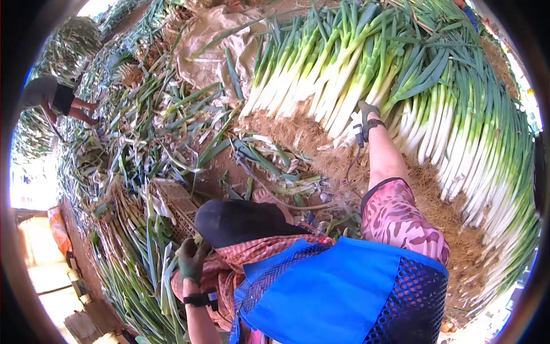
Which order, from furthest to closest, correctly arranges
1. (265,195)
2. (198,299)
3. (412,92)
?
(265,195), (412,92), (198,299)

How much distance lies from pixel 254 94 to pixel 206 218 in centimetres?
70.6

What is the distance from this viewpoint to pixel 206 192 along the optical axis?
910 mm

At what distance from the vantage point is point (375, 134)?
403 millimetres

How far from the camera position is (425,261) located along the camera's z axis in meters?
0.117

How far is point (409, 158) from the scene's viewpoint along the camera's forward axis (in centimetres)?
49.2

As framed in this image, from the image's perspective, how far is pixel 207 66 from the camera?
93.2cm

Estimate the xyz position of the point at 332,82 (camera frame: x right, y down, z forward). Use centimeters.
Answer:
(21.4, -37.6, 60.8)

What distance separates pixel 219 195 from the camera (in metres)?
0.894

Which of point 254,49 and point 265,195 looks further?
point 254,49

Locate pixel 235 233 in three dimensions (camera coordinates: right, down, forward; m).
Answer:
(-0.126, 0.166, 0.482)

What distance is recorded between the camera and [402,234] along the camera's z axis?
15.8cm

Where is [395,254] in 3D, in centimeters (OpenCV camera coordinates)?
(12.5, 8.3, 14.4)

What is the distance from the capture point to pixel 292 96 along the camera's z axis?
2.341 feet

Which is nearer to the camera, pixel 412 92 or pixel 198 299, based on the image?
pixel 198 299

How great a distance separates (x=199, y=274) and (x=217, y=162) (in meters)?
0.642

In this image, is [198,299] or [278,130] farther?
[278,130]

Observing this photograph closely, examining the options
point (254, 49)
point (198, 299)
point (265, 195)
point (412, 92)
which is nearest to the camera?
point (198, 299)

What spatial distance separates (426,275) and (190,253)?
50.9 centimetres

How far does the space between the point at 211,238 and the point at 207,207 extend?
9.3 cm

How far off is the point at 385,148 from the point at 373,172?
0.063 m

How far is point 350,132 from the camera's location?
0.570m

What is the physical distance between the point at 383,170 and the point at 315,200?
0.590 m
